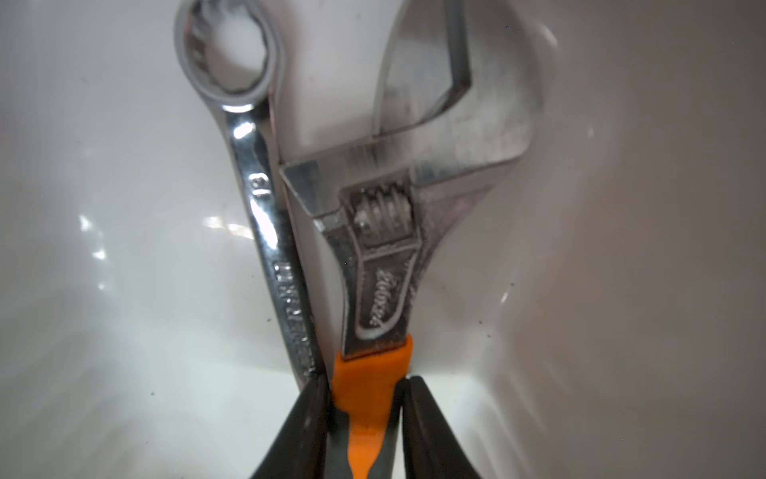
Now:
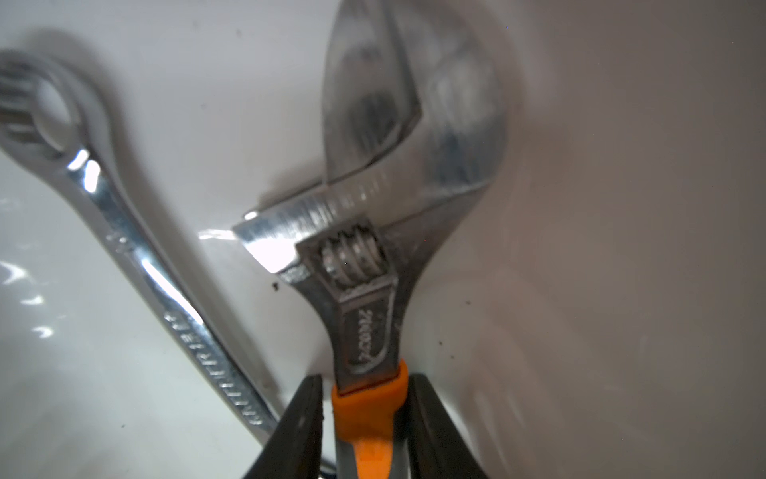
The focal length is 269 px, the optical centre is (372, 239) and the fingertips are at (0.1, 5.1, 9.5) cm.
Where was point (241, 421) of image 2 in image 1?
[297, 381]
